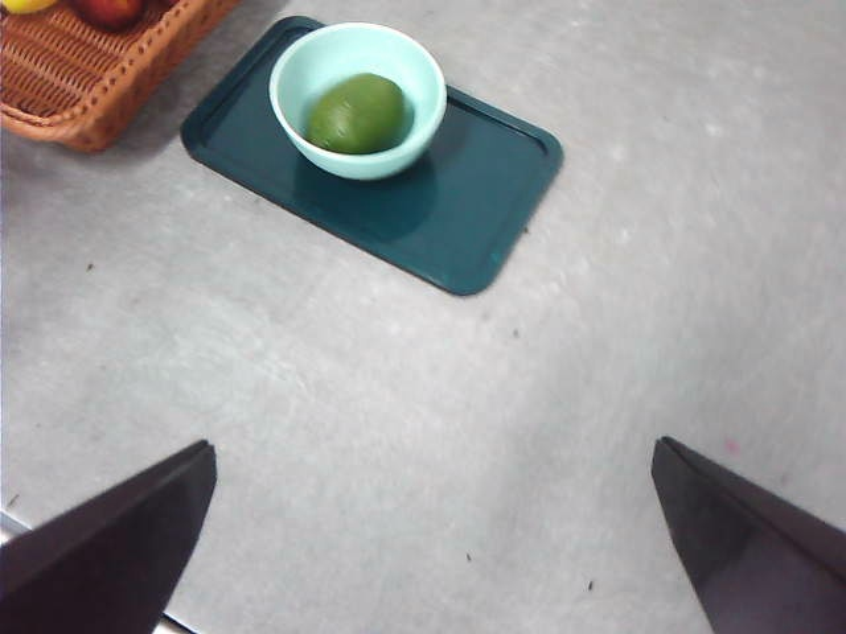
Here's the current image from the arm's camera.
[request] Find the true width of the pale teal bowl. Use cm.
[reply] 11.9 cm
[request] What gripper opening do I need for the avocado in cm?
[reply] 6.5 cm
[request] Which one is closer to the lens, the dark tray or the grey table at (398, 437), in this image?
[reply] the grey table
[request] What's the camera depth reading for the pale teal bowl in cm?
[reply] 43.8 cm
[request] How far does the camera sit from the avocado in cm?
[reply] 41.0 cm
